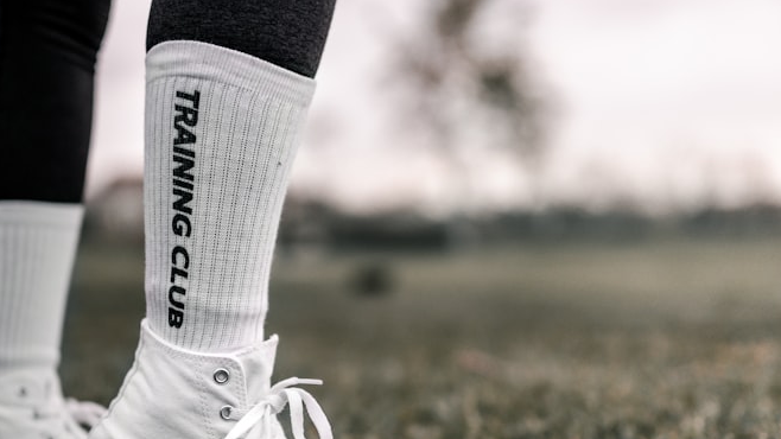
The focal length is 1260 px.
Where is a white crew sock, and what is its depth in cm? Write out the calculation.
Pixel: (215, 189)
Endpoints: (203, 350), (224, 49)
Span in pixels = √((224 − 203)² + (350 − 49)²) = 302 px
True span ≈ 20.3 cm
Depth = focal length × true span ÷ span in pixels = 1260 × 20.3 ÷ 302 = 84.7 cm
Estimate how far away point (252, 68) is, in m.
0.83
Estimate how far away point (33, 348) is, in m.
1.05
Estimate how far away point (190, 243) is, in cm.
84.8
